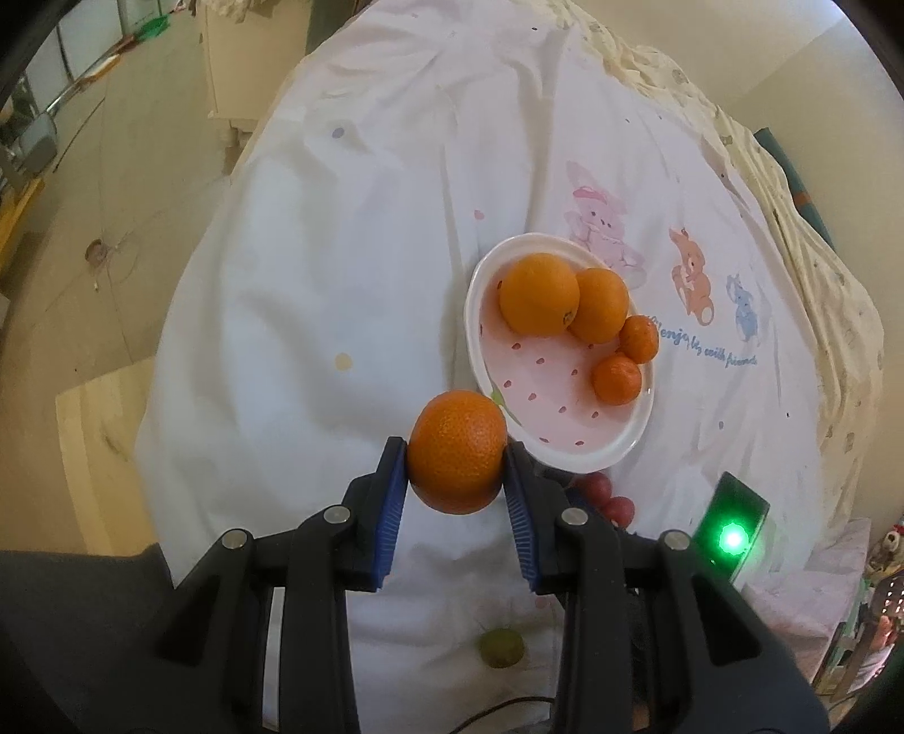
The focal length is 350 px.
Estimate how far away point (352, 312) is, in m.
0.203
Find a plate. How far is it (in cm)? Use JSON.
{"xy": [588, 452], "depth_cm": 24.9}
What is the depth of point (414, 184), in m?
0.245
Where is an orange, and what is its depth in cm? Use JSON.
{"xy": [456, 449], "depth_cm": 10.5}
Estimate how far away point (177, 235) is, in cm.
60.2
